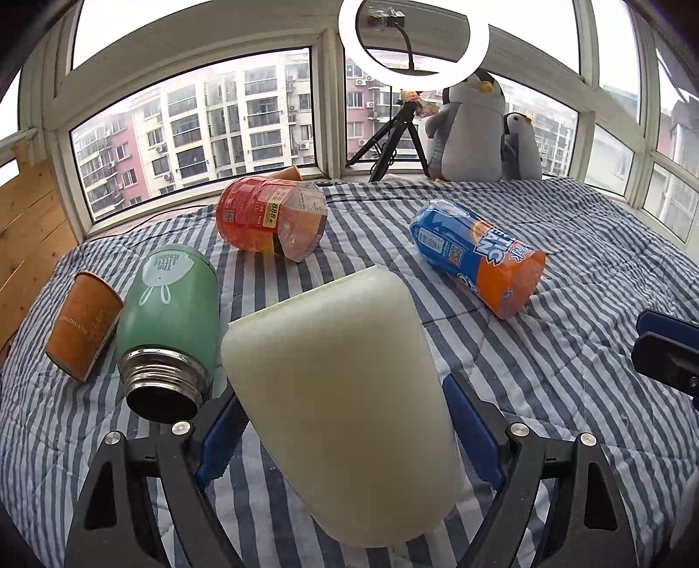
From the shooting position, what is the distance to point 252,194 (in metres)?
0.241

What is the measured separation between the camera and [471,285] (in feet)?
0.697

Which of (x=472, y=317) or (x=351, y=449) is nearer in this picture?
(x=351, y=449)

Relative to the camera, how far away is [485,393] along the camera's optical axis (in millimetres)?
158

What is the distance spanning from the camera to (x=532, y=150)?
1.666 ft

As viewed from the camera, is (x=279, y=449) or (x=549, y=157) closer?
(x=279, y=449)

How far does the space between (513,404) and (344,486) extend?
0.137 m

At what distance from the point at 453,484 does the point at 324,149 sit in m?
0.601

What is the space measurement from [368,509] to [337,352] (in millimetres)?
59

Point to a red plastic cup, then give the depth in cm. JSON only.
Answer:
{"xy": [271, 219], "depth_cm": 23.0}

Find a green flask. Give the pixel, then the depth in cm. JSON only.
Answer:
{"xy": [171, 315], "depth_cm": 13.1}

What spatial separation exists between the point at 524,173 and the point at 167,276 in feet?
2.452

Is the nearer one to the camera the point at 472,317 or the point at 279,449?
the point at 279,449

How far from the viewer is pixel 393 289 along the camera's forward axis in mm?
80

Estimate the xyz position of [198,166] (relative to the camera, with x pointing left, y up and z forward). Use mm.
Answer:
(359, 308, 504)

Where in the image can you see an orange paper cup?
(83, 326)

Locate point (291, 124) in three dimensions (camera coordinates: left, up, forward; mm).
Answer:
(133, 387, 501)

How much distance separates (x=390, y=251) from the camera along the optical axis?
0.954 feet

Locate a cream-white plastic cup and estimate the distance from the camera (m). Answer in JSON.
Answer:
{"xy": [341, 389], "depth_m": 0.072}

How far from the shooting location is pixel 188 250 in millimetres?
183

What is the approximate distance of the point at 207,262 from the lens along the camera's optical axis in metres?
0.196
